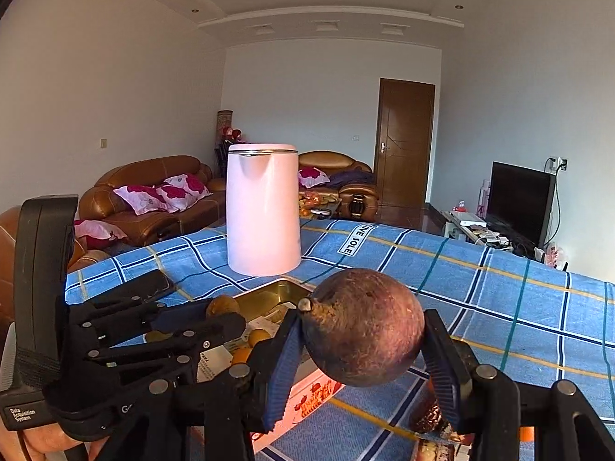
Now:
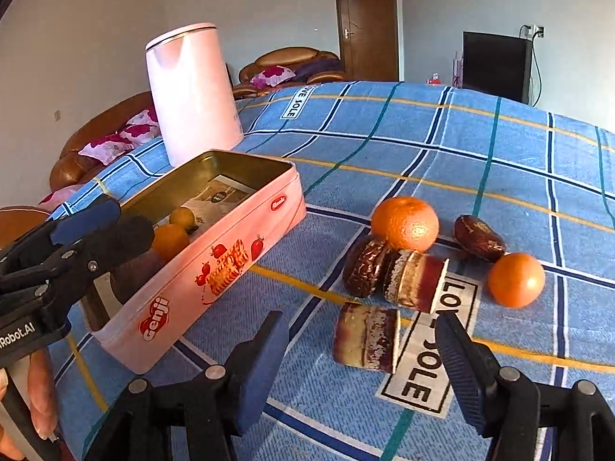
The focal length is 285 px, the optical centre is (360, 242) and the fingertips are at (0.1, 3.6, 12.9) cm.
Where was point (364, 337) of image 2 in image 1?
out of view
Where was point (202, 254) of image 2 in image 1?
[305, 389]
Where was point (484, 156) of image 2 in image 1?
[511, 317]
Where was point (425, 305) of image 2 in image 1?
[467, 441]
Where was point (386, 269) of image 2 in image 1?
[444, 417]
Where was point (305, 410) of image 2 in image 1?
out of view
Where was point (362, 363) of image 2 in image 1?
out of view
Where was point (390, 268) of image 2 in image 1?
[447, 416]
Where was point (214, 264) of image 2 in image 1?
[310, 396]
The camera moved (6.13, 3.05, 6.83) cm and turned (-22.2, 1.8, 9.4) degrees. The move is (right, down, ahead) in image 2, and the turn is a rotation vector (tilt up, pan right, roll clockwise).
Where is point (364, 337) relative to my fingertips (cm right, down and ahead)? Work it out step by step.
Match in image 1: out of view, so can't triangulate
Estimated depth: about 12.3 cm
Right of the camera: about 0.2 cm
Down from the camera: about 4.3 cm
From the fingertips = (right, down, depth) - fingertips = (0.2, 4.3, 12.3) - (0.1, 3.6, 12.9) = (0.1, 0.7, -0.6) cm
Would the fingertips close on that exact spot? yes
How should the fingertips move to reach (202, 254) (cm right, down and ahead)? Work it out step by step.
Match in image 1: (305, 389)
Lens distortion: too large to triangulate
Estimated depth: about 15.9 cm
Right of the camera: about -9.9 cm
Down from the camera: about 0.7 cm
From the fingertips = (right, down, depth) - fingertips = (-9.9, 0.7, 15.9) - (0.1, 3.6, 12.9) = (-10.0, -2.9, 3.0) cm
Would the fingertips close on that exact spot? no
